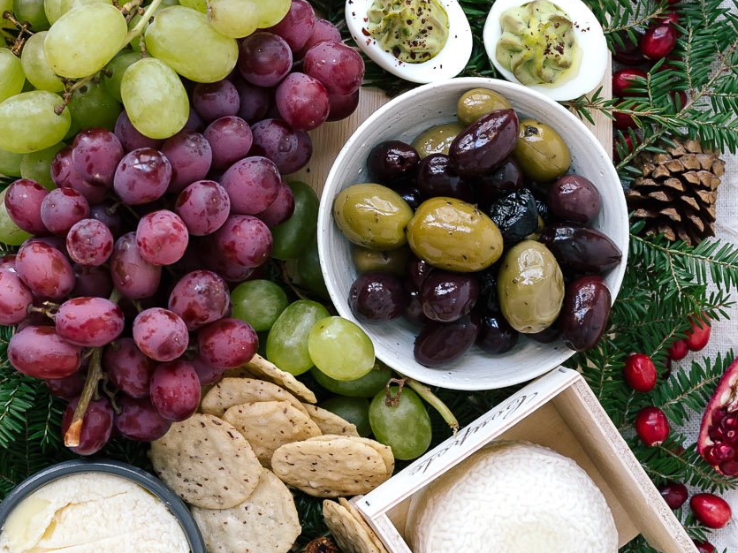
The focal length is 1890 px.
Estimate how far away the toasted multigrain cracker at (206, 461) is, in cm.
73.6
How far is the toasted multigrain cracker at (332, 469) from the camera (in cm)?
73.1
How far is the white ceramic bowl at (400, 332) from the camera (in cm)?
73.4
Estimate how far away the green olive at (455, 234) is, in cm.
70.3
